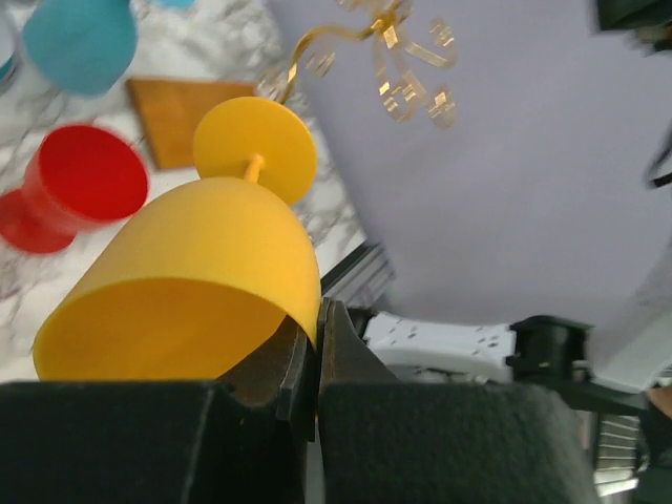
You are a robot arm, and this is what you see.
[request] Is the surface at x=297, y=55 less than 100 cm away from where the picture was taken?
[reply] yes
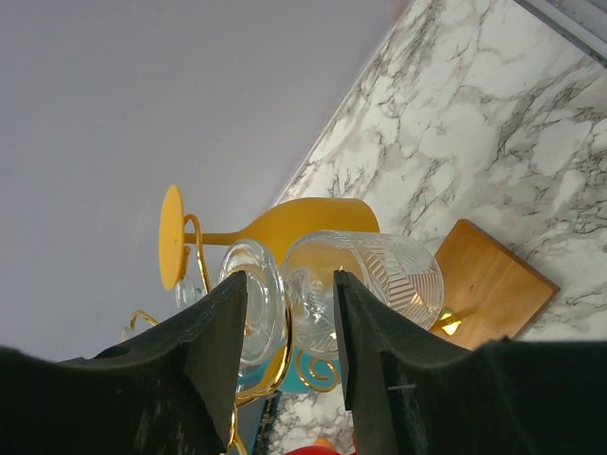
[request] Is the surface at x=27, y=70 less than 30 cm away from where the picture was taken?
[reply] no
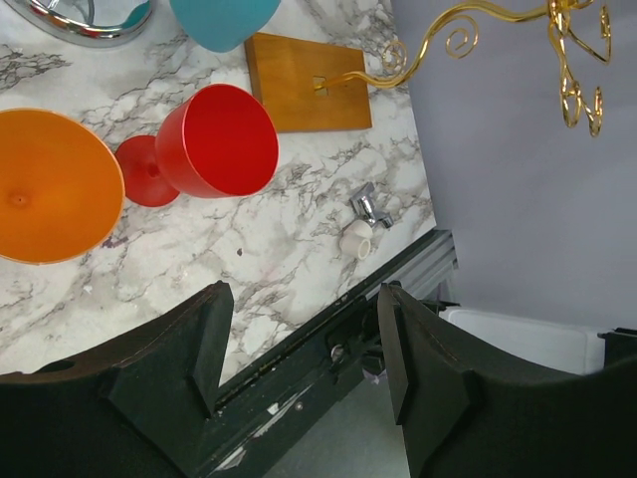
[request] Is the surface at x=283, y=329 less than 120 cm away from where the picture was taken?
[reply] yes
